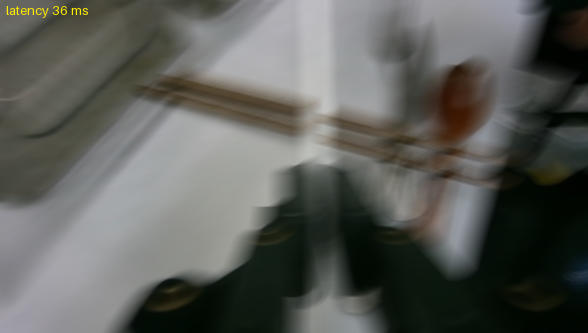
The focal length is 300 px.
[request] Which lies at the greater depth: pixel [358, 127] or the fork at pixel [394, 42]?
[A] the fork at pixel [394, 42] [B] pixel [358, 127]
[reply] A
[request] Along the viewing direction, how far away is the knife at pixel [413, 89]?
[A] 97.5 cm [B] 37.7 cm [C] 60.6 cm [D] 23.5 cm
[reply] D
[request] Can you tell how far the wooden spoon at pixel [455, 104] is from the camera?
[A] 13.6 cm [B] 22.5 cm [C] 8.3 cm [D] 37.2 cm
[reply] B
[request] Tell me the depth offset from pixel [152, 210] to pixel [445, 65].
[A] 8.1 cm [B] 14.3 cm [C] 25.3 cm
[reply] A
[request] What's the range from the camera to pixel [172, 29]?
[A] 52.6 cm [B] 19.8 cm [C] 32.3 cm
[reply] B
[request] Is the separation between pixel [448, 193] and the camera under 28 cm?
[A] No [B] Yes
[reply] B
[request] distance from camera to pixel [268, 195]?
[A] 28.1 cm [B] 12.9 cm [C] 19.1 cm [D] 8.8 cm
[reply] C
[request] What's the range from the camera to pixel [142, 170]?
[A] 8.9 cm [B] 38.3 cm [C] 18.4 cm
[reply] C
